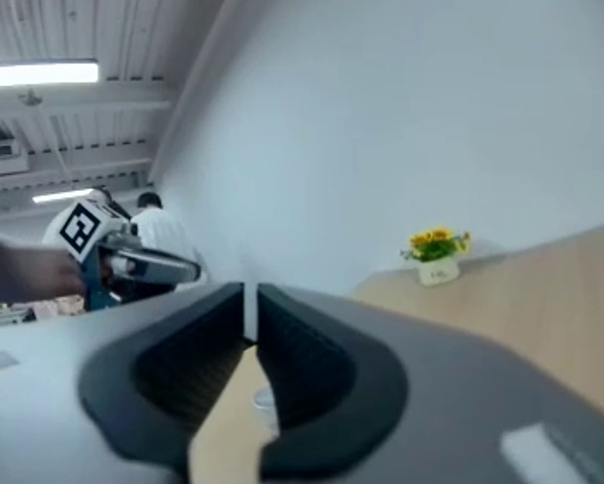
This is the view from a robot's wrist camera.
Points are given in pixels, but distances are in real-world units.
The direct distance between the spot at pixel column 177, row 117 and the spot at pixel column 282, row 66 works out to 1.6m.
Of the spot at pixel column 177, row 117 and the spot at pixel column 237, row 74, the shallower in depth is the spot at pixel column 237, row 74.
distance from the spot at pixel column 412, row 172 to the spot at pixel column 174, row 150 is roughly 2.6m
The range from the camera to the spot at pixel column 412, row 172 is 0.8m.
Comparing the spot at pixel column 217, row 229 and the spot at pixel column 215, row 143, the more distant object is the spot at pixel column 217, row 229.
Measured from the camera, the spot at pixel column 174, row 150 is 2.6m away.
